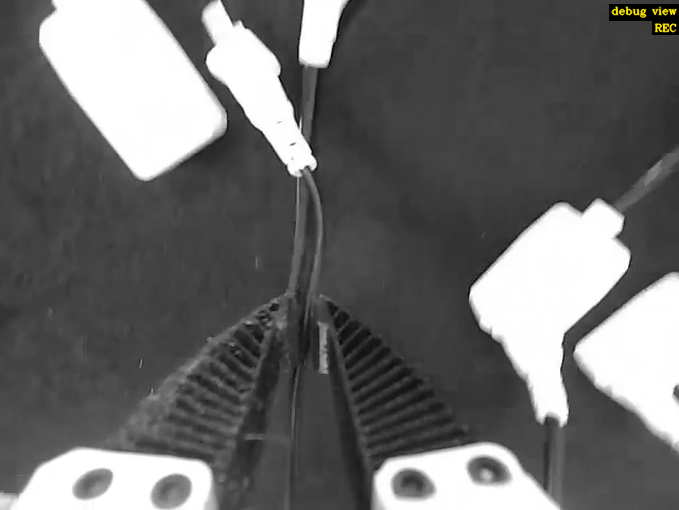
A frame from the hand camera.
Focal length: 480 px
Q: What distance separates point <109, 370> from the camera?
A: Approximately 201 mm.
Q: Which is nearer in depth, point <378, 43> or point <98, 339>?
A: That would be point <378, 43>.
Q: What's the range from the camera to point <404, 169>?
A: The depth is 171 mm.
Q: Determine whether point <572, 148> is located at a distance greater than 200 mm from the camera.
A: no
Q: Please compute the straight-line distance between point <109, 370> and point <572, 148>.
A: About 199 mm.
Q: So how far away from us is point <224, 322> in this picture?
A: Looks like 193 mm.
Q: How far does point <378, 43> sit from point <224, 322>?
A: They're about 118 mm apart.
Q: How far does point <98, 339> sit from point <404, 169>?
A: Straight line: 138 mm.
